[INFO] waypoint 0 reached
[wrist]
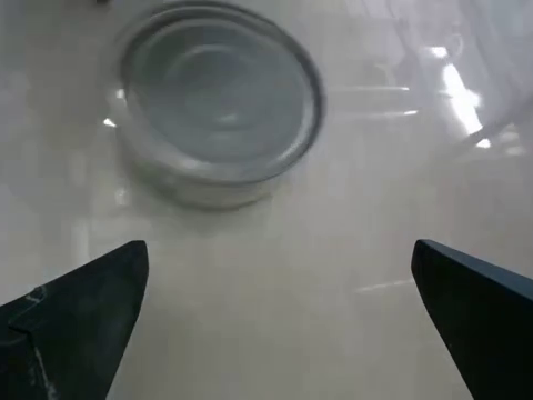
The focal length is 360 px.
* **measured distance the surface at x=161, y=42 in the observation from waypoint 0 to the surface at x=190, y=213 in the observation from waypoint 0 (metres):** 0.07
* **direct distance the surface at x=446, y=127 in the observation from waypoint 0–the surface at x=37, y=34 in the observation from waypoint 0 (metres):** 0.23
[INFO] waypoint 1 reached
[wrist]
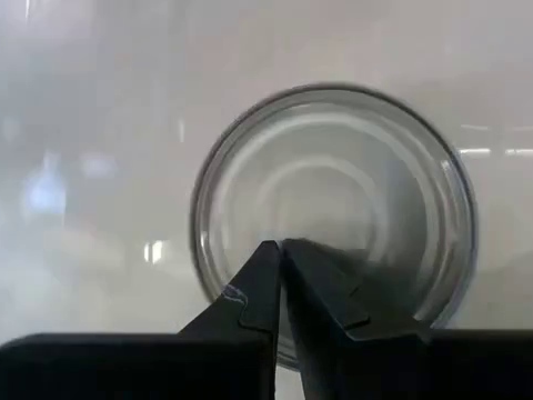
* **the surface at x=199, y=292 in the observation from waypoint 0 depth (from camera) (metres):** 0.15
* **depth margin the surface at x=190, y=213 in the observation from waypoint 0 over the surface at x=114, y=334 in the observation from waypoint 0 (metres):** 0.08
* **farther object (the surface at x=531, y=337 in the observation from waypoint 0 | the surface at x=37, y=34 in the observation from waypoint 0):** surface at x=37, y=34 in the observation from waypoint 0
